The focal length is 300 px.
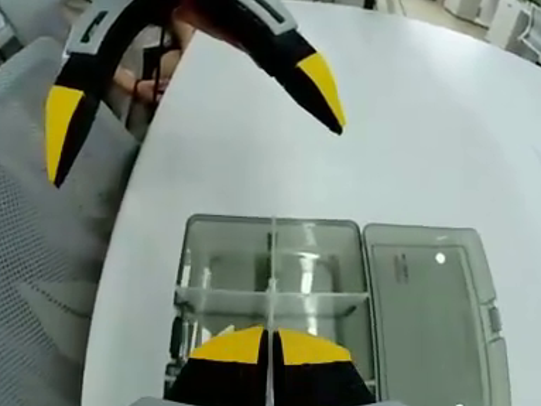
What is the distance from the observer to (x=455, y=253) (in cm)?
20.7

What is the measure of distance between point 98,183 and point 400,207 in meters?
0.284

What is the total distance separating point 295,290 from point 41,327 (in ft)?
0.663

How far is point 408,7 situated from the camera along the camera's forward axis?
9.528 feet

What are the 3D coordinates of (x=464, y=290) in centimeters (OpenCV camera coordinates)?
(15.0, 6.9, 19.0)

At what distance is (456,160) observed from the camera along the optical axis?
12.02 inches

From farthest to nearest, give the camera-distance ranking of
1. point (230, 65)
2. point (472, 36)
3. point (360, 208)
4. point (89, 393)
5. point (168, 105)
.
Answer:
point (472, 36) → point (230, 65) → point (168, 105) → point (360, 208) → point (89, 393)

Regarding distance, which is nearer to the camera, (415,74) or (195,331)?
(195,331)

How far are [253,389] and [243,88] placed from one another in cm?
35.0

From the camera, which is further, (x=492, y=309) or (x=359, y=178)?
(x=359, y=178)

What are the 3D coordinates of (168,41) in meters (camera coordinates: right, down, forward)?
(-0.327, -0.516, 0.823)

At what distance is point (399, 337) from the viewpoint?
170 mm

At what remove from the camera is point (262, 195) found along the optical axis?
26.4 centimetres

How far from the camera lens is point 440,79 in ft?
1.363

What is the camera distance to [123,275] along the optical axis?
214 mm

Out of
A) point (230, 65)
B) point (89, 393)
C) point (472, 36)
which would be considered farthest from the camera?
point (472, 36)

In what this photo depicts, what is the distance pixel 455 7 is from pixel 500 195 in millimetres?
4515

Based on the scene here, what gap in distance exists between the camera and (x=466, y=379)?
151 millimetres

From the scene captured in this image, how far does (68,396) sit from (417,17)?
12.701 ft

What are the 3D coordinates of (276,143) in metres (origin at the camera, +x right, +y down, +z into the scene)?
(0.006, -0.061, 0.302)

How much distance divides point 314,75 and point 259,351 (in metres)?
0.143

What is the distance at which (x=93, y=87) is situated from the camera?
0.127m

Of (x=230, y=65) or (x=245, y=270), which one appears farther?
(x=230, y=65)
